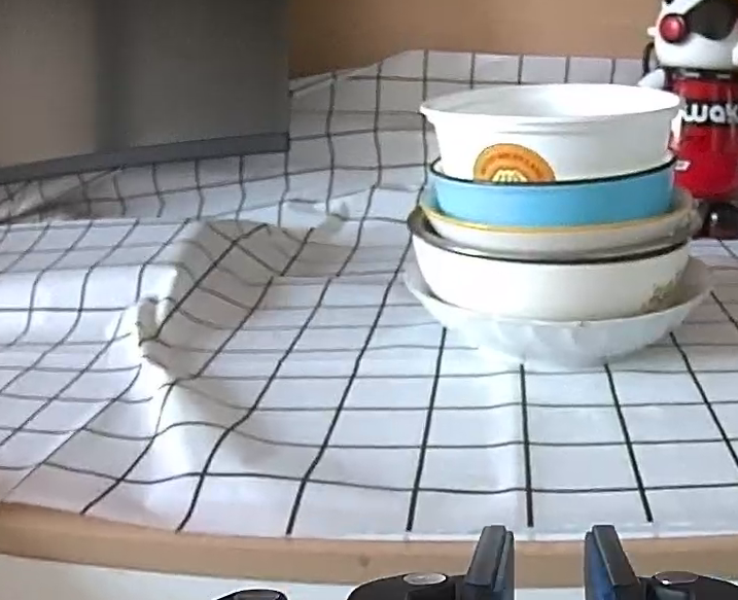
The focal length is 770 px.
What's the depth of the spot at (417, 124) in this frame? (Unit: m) Estimated at 0.759 m.
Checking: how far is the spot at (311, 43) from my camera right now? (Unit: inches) It's 31.1 in away.
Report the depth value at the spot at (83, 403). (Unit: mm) Roughly 434 mm.
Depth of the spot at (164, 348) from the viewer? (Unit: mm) Approximately 491 mm.
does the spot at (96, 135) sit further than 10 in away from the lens Yes
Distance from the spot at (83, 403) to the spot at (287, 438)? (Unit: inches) I'd say 5.6 in.
